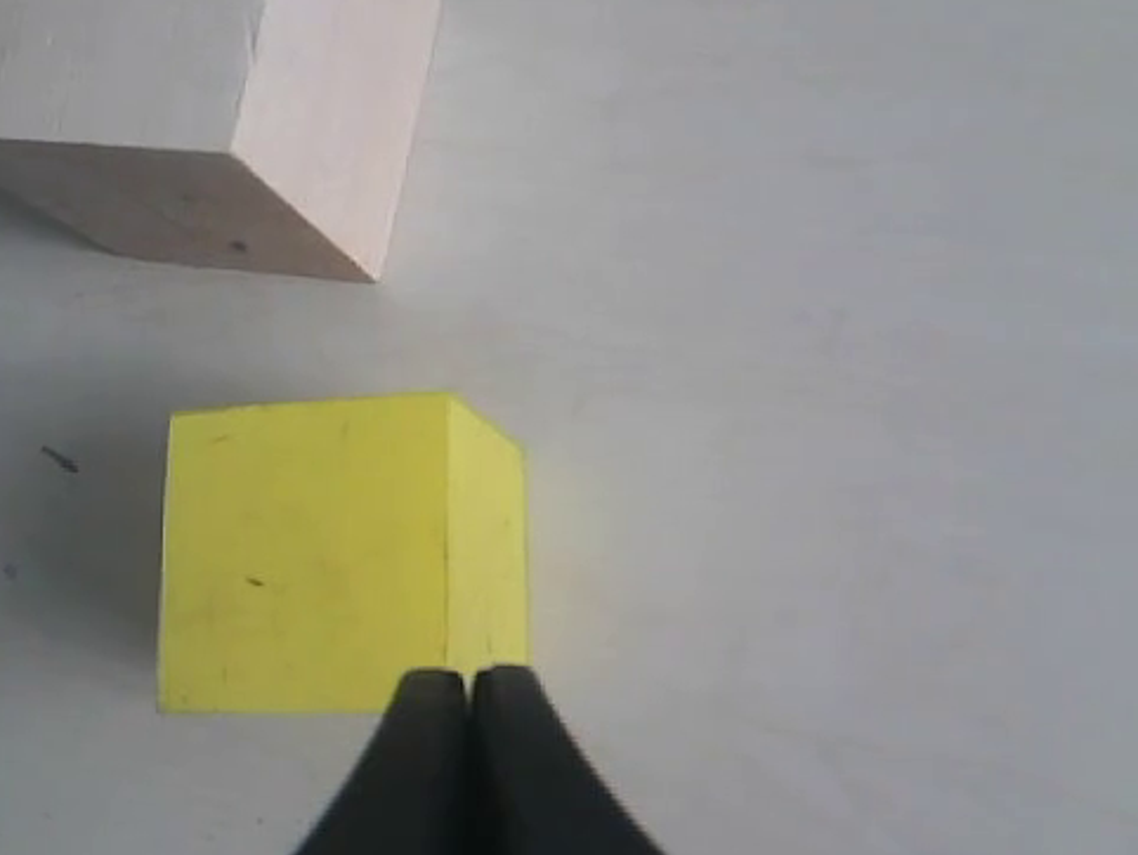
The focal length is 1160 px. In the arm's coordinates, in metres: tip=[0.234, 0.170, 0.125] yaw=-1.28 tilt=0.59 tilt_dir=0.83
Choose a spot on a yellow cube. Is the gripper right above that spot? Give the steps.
Yellow cube: pixel (345, 537)
Going straight down, the gripper lands at: (660, 677)
Gap right in the picture: about -0.051 m
Gap up in the picture: about 0.028 m
Picture right, in the arm's axes = (cos(yaw), sin(yaw)) = (cos(-1.28), sin(-1.28)) = (0.287, -0.958)
Picture up, in the arm's axes = (-sin(yaw), cos(yaw)) = (0.958, 0.287)
Move = gap right * picture right + gap up * picture up = -0.051 * (0.287, -0.958) + 0.028 * (0.958, 0.287) = (0.012, 0.057) m
New position = tip + move = (0.234, 0.170) + (0.012, 0.057) = (0.246, 0.227) m
Distance to move = sqrt(0.012^2 + 0.057^2) = 0.058 m
Lined up (within 0.02 m)? 0.058 >= 0.02, so no
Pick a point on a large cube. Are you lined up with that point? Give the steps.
Large cube: pixel (192, 86)
Going straight down, the gripper lands at: (660, 677)
Gap right in the picture: about -0.081 m
Gap up in the picture: about 0.114 m
Picture right, in the arm's axes = (cos(yaw), sin(yaw)) = (cos(-1.28), sin(-1.28)) = (0.287, -0.958)
Picture up, in the arm's axes = (-sin(yaw), cos(yaw)) = (0.958, 0.287)
Move = gap right * picture right + gap up * picture up = -0.081 * (0.287, -0.958) + 0.114 * (0.958, 0.287) = (0.086, 0.110) m
New position = tip + move = (0.234, 0.170) + (0.086, 0.110) = (0.320, 0.280) m
Distance to move = sqrt(0.086^2 + 0.110^2) = 0.140 m
Lined up (within 0.02 m)? 0.140 >= 0.02, so no
